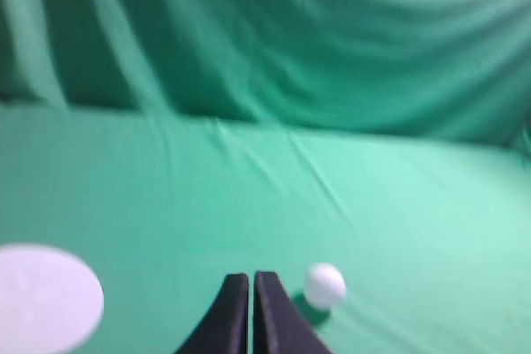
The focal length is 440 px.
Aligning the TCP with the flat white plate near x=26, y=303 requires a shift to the left.
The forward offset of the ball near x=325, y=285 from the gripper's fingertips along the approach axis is 24.1 cm.
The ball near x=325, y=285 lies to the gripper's right.
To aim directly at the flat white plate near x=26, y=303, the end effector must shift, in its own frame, down.
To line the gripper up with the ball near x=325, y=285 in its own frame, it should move 6.8 cm to the right and 15.1 cm down.
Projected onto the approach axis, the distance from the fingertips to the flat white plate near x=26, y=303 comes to 19.0 cm.
